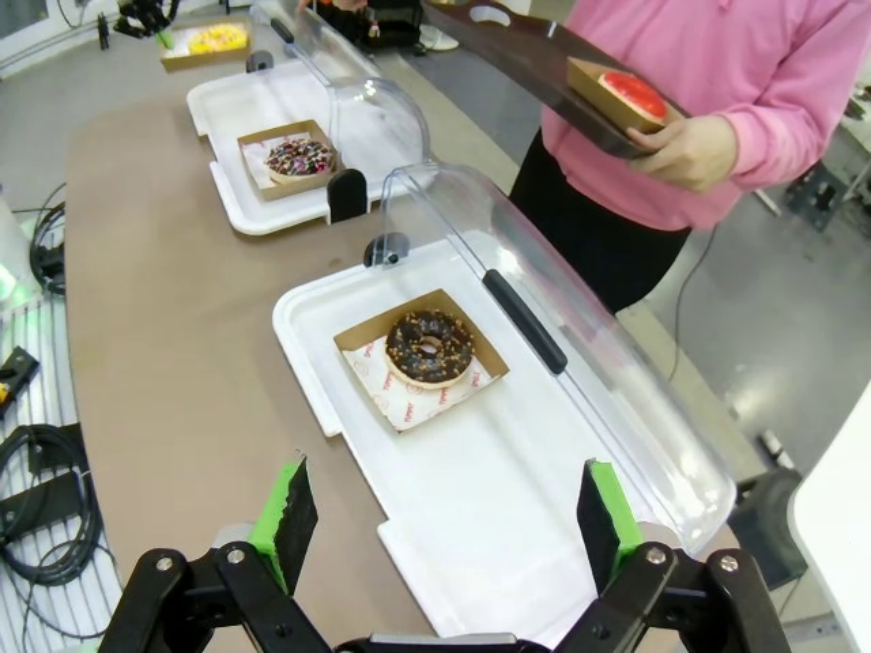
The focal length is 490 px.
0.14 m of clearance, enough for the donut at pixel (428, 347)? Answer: Yes
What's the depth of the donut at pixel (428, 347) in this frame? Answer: 0.523 m
